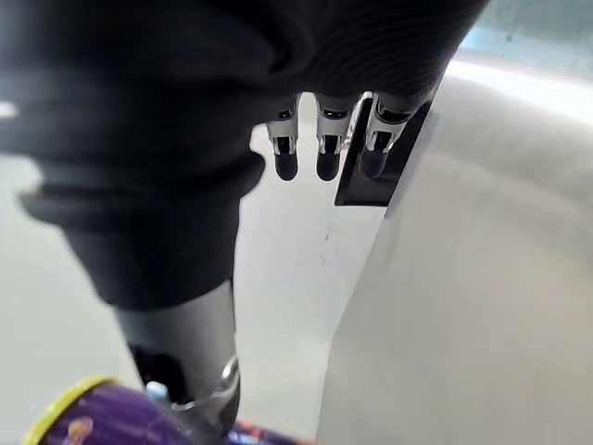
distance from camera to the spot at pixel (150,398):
0.077 m
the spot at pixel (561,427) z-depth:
0.181 m
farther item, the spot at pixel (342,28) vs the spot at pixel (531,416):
the spot at pixel (531,416)
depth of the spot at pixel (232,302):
0.076 m
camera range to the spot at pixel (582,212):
0.208 m
